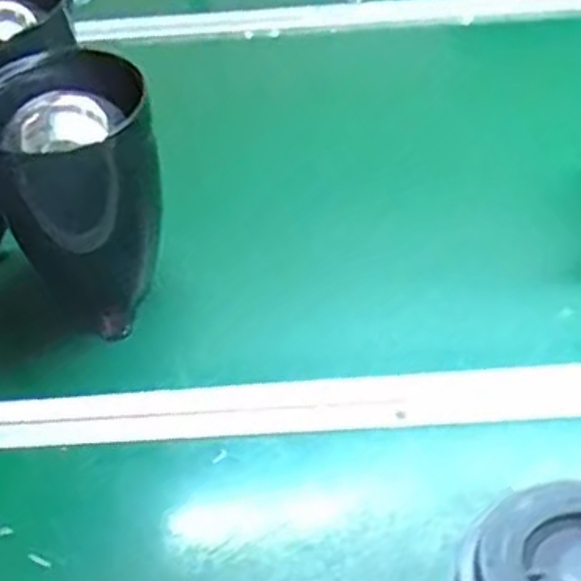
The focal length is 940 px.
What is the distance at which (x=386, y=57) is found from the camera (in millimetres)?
1028

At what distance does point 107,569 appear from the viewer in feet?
2.041

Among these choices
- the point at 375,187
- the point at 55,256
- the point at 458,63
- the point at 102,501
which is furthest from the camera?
the point at 458,63

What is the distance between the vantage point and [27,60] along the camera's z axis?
71.8cm

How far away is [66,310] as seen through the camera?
2.528 feet

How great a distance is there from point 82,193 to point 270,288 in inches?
7.24

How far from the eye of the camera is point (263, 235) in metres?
0.838

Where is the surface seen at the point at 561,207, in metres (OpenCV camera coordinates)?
(0.242, -0.074, 0.850)

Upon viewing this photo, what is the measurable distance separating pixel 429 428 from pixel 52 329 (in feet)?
1.049

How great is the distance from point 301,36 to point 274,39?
31 mm

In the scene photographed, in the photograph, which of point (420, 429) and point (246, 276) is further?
point (246, 276)

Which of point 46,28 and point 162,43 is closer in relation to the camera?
point 46,28

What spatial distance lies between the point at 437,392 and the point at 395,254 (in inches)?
6.87

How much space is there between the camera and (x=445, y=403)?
69.3 cm

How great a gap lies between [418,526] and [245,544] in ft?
0.387

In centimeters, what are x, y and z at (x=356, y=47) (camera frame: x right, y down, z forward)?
(7.2, -26.6, 104.5)

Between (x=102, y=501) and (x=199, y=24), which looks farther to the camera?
(x=199, y=24)

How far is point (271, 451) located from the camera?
68.1 centimetres

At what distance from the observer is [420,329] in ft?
2.505

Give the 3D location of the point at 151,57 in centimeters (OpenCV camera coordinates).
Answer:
(-14.4, -23.9, 97.0)

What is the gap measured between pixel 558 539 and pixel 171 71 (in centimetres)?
67.2

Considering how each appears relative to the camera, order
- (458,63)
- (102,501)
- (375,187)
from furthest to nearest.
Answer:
1. (458,63)
2. (375,187)
3. (102,501)

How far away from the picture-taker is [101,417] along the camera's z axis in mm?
701
